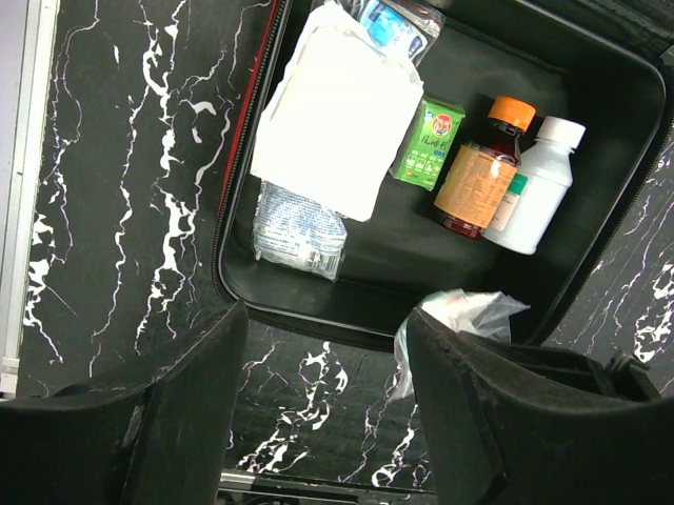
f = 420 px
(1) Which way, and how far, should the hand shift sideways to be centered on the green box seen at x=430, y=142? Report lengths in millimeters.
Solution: 72 millimetres to the right
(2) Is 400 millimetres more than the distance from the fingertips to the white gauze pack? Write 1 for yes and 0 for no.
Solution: 1
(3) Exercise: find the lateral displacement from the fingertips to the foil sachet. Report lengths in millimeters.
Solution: 21 millimetres to the left
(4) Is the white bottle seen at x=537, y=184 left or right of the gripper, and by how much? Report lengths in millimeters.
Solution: 152 millimetres to the right
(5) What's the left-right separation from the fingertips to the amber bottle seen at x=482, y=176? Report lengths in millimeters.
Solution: 108 millimetres to the right
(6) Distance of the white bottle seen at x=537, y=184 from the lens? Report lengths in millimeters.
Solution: around 299 millimetres
